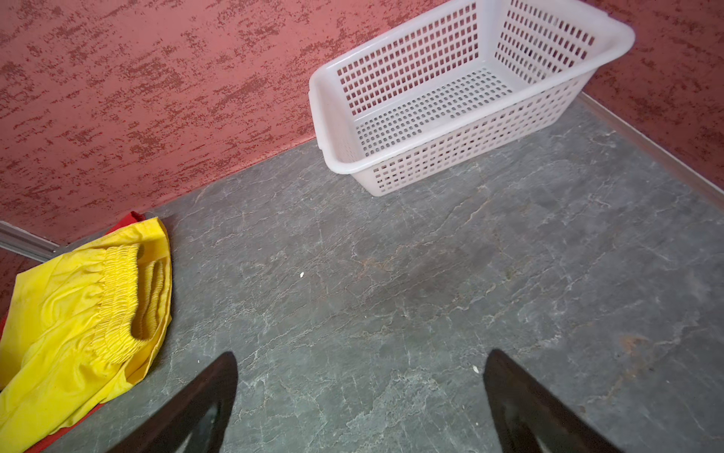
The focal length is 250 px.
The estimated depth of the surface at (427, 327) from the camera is 11 inches.
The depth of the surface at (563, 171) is 12 inches.
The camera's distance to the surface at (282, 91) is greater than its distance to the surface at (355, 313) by 7 inches.
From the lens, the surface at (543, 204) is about 12 inches away.
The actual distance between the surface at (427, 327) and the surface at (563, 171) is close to 10 inches.
